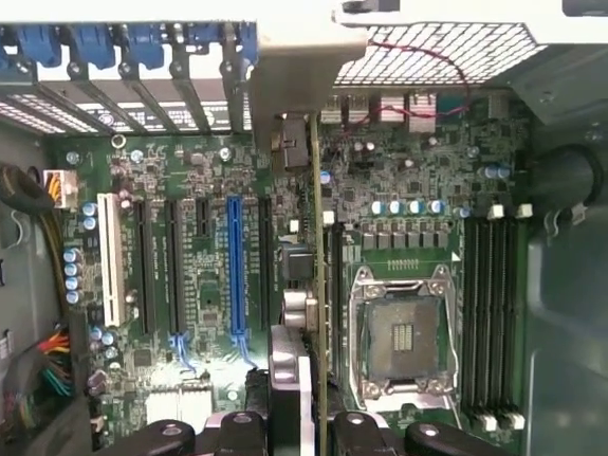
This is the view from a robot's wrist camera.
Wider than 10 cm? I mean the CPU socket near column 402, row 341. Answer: no
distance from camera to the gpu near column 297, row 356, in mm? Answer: I'd estimate 123 mm.
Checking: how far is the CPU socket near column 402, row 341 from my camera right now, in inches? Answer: The camera is 11.6 in from the CPU socket near column 402, row 341.
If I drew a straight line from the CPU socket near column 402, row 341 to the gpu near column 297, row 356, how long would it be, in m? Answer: Roughly 0.194 m.
